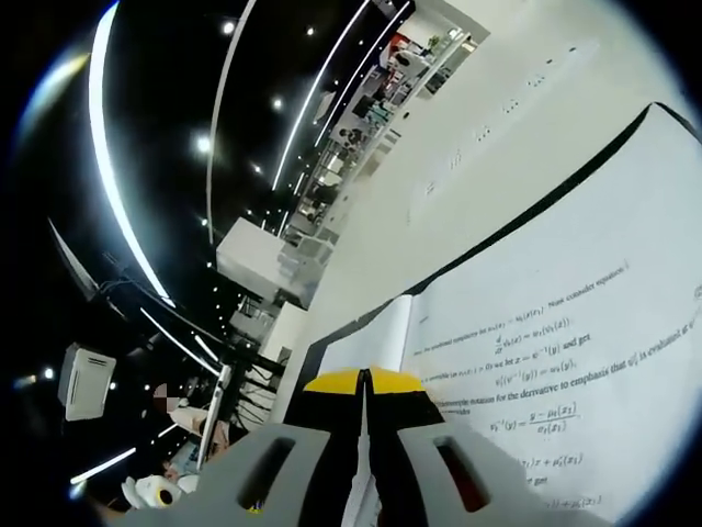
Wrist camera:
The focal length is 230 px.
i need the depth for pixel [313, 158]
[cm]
481 centimetres
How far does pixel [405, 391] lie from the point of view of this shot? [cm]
8 centimetres
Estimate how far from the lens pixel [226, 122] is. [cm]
250 centimetres
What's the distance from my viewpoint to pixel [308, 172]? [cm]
488 centimetres
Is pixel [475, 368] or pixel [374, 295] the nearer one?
pixel [475, 368]
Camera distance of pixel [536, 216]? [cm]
8 centimetres
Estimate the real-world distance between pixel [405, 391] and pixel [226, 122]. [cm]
383 centimetres
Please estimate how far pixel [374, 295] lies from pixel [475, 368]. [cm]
16 centimetres
